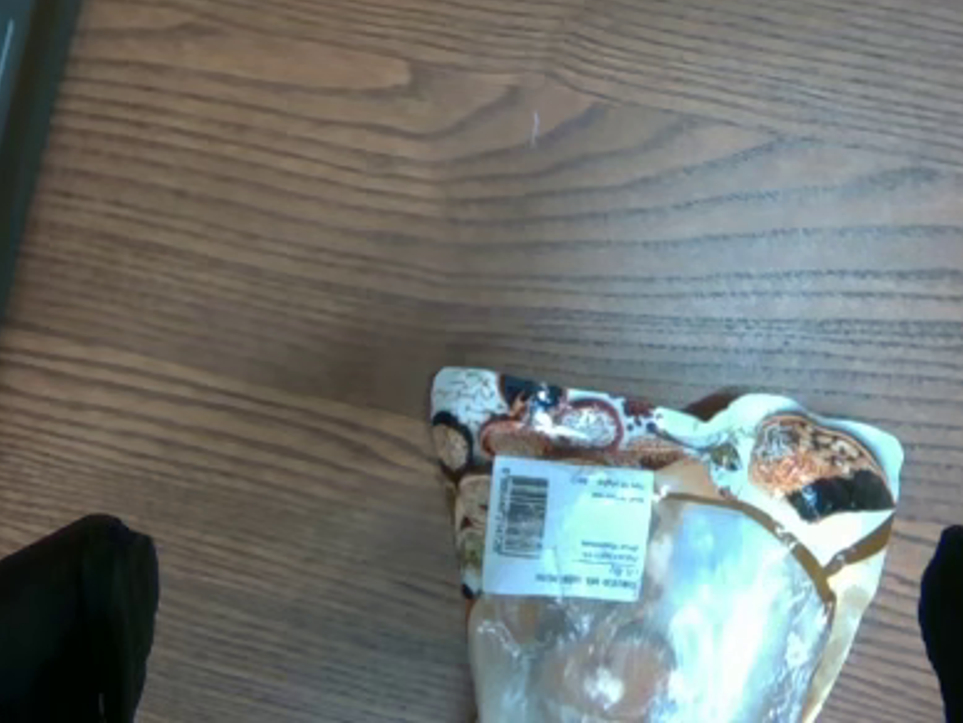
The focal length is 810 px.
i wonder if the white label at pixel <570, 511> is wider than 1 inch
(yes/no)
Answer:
yes
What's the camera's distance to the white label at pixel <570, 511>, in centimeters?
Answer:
24.0
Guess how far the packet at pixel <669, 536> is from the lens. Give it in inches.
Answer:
9.5
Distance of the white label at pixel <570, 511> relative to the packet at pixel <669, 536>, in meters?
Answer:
0.031
